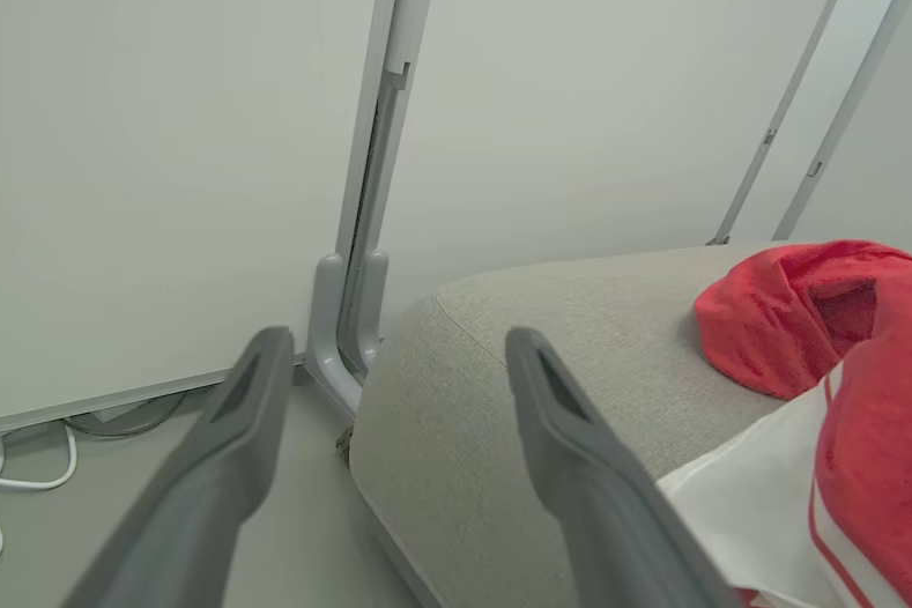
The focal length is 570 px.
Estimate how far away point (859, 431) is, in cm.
20.2
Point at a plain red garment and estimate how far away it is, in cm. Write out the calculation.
Position in the image: (785, 313)
Edge pixels: (722, 371), (867, 242)
Apparent span = sqrt((867 - 722)**2 + (371 - 242)**2) = 194 px
True span ~ 13.2 cm
Depth = focal length * true span / apparent span = 570 * 13.2 / 194 = 38.8 cm
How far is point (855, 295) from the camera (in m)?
0.379
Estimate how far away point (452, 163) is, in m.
0.830
